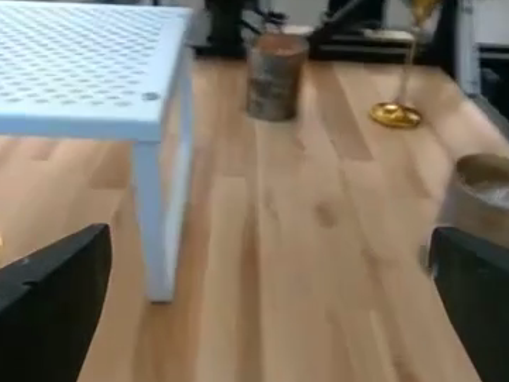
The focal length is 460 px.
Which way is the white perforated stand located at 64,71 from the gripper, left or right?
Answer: left
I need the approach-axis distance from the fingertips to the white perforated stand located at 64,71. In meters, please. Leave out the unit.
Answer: 0.205
